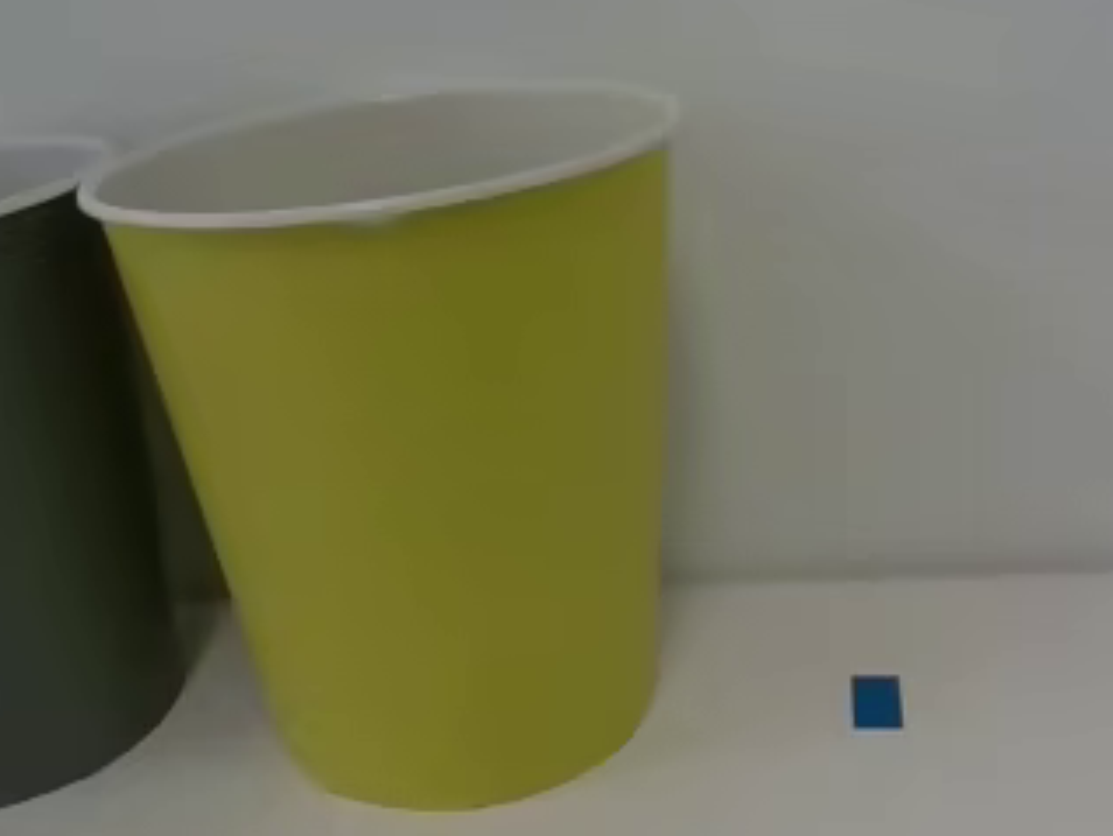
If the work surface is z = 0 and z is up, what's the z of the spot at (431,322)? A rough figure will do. Around 0.19 meters
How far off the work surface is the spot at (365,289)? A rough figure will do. Around 0.20 meters
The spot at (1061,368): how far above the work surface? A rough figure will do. Around 0.09 meters
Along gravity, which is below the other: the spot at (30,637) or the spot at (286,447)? The spot at (30,637)
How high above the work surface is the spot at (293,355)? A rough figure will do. Around 0.18 meters
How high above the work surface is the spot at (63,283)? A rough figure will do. Around 0.19 meters
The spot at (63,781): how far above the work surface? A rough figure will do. Around 0.00 meters
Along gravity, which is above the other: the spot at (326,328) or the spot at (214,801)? The spot at (326,328)
